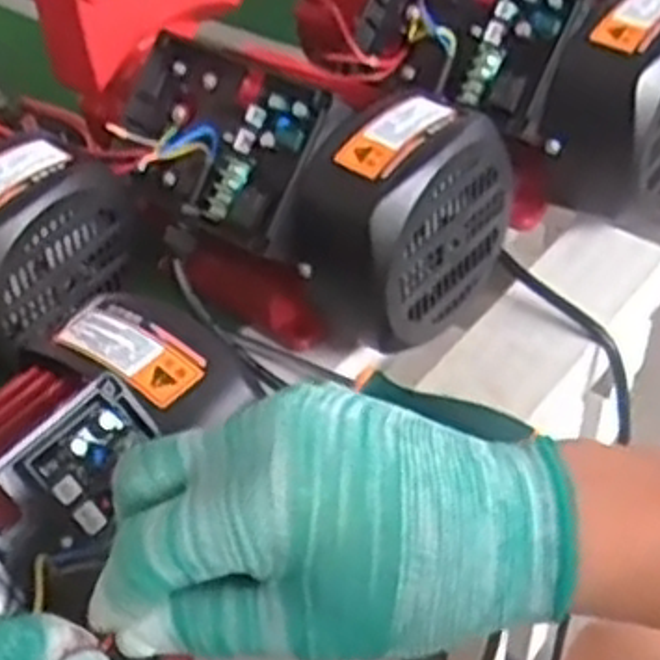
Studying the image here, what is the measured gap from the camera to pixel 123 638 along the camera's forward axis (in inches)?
13.75

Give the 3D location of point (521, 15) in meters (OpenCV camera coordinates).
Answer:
(0.103, -0.170, 0.606)

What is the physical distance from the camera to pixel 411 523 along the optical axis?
32.0cm

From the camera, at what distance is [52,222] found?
54.7 centimetres

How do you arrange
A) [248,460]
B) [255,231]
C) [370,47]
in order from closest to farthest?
[248,460]
[255,231]
[370,47]

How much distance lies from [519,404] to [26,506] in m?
0.286

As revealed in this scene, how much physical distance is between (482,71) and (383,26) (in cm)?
7.4

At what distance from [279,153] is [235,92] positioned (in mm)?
69

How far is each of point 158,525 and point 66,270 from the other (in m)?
0.270

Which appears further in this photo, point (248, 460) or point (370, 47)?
point (370, 47)

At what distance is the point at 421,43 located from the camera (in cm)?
63.4

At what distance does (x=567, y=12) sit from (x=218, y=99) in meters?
0.191

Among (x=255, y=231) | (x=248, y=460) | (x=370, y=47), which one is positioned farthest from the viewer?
(x=370, y=47)

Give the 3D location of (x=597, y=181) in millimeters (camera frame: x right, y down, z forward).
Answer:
(150, -83, 628)

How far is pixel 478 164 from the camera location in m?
0.546

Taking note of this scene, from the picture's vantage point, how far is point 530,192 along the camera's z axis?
0.649 metres

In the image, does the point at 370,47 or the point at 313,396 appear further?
the point at 370,47

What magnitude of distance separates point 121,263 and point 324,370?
125 mm

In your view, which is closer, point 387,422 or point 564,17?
point 387,422

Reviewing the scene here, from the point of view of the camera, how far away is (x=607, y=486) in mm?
345

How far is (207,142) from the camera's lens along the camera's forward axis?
551mm

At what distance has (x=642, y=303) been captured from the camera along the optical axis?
0.671 meters

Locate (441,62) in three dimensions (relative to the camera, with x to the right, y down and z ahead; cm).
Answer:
(6.3, -15.2, 63.1)
